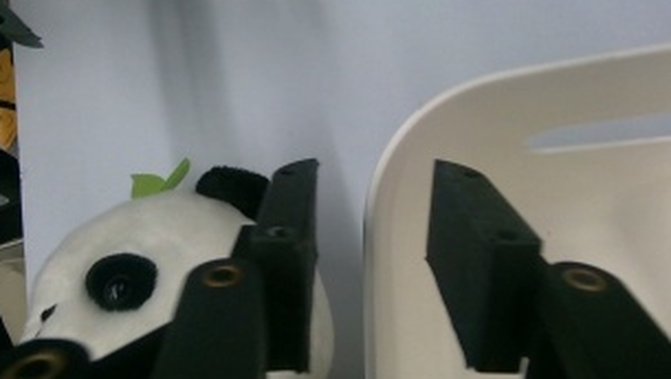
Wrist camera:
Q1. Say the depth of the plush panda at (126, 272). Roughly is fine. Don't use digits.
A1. seventeen centimetres

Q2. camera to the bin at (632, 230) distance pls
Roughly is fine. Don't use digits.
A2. twenty-three centimetres

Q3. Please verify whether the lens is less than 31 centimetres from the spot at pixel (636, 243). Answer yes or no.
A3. yes

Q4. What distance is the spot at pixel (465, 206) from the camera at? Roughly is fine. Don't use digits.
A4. nine centimetres

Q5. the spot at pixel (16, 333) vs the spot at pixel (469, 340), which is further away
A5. the spot at pixel (16, 333)

